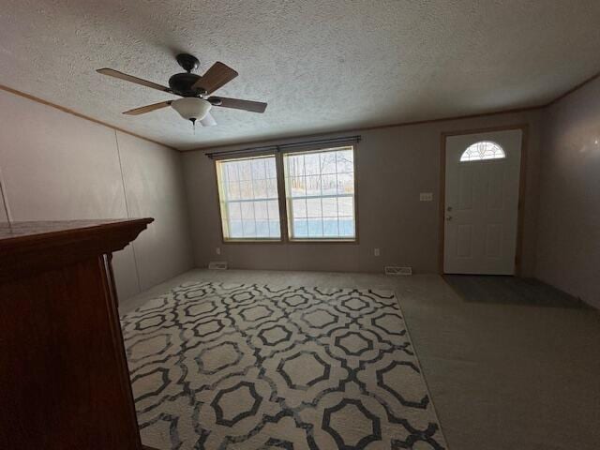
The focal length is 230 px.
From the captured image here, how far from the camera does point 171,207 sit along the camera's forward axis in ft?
12.9

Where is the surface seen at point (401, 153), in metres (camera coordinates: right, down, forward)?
(1.47, -1.04, 3.38)

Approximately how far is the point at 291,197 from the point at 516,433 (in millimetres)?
3368

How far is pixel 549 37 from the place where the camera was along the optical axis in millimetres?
1631

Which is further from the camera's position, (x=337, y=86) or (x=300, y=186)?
(x=300, y=186)

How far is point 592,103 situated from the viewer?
2.21 m

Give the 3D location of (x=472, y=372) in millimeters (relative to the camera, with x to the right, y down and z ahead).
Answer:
(1169, 1004, 1584)

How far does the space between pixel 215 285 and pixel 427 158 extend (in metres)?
3.54

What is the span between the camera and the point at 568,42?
5.51 feet

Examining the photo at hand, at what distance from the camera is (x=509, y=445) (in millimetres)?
1146

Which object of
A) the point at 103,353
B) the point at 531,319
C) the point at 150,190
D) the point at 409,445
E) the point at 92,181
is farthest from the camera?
the point at 150,190

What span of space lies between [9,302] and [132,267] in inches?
133

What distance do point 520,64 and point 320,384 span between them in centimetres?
296

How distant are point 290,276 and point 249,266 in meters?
0.89

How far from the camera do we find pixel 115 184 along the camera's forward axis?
2996 mm

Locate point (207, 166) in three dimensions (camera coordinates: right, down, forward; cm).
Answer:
(-163, -103, 411)

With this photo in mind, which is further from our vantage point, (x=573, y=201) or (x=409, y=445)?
(x=573, y=201)

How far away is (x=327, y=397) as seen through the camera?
1.44m

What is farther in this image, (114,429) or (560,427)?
(560,427)

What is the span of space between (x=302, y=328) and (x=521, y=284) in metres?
2.87

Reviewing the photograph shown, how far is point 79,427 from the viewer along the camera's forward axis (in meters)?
0.47

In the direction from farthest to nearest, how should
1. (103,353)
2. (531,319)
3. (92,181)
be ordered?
1. (92,181)
2. (531,319)
3. (103,353)

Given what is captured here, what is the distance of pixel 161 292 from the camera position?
10.6 ft
